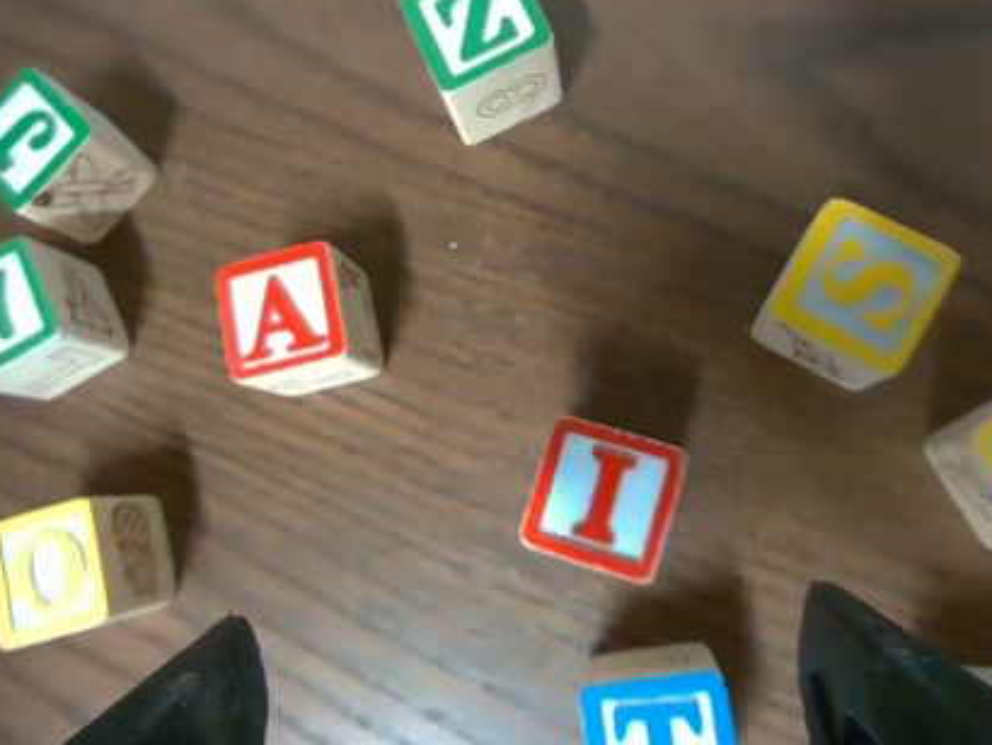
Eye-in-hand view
Should I advise someone starting from the yellow-faced cube at (x=76, y=557) to search to the left in the image for the red-framed block at (x=608, y=480)?
(A) yes
(B) no
Answer:
B
For someone facing the camera, would it be right to tell them the yellow-faced cube at (x=76, y=557) is on their right compared to the red-framed block at (x=608, y=480)?
(A) yes
(B) no
Answer:
A
